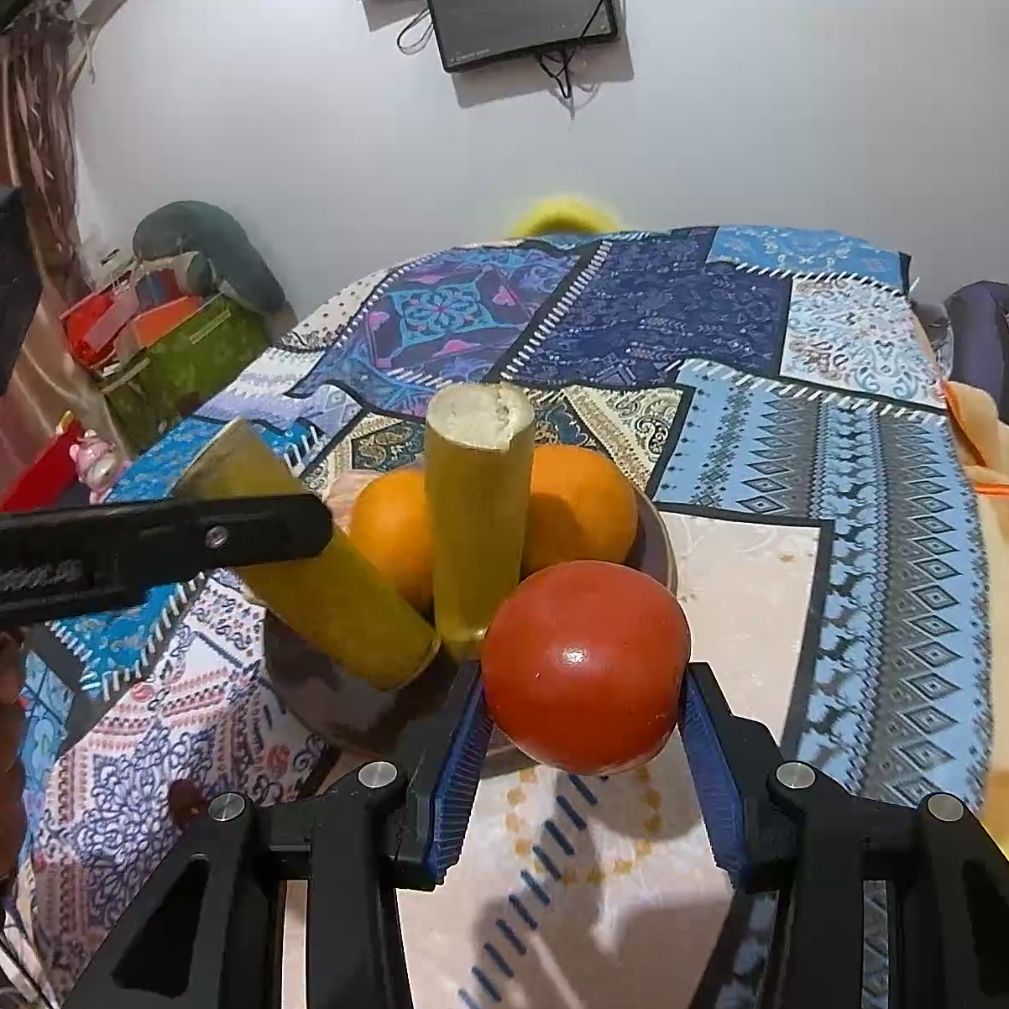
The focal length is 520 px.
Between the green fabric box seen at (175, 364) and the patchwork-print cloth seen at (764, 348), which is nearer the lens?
the patchwork-print cloth
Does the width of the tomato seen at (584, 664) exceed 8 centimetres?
no
